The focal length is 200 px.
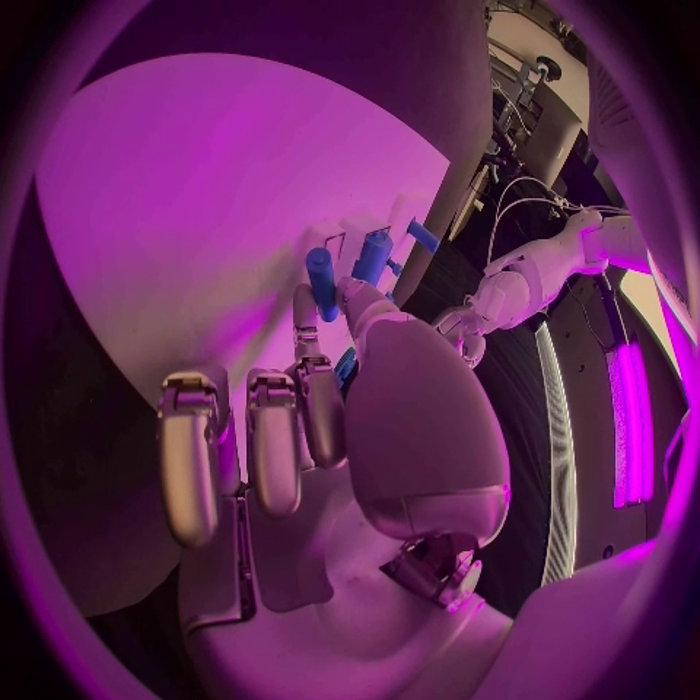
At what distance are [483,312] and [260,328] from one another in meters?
0.36

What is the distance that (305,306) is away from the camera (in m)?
0.12

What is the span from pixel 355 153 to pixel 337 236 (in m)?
0.04

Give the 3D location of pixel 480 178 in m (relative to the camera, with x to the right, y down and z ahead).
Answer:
(1.087, -1.100, 1.120)

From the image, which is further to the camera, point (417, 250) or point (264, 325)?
point (417, 250)

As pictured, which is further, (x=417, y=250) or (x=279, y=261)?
(x=417, y=250)

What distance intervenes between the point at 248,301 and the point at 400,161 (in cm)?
14.6

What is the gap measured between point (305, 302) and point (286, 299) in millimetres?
18

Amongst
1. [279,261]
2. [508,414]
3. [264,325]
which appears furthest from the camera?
[508,414]

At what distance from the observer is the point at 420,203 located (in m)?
0.22

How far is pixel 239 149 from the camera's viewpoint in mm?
50

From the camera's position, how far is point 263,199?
2.81 inches

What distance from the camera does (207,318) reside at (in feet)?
0.27

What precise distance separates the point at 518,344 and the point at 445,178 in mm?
2448

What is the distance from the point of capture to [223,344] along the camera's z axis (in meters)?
0.10

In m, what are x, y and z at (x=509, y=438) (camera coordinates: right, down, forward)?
(1.204, 0.519, 1.080)

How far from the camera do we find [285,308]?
130 millimetres

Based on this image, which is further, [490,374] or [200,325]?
[490,374]

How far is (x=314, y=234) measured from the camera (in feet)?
0.35

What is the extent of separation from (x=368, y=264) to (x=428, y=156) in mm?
139

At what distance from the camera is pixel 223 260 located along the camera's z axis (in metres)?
0.07

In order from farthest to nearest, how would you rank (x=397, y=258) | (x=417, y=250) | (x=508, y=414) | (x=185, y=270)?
(x=508, y=414), (x=417, y=250), (x=397, y=258), (x=185, y=270)

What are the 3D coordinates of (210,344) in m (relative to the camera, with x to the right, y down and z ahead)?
(-0.072, -0.002, 0.091)
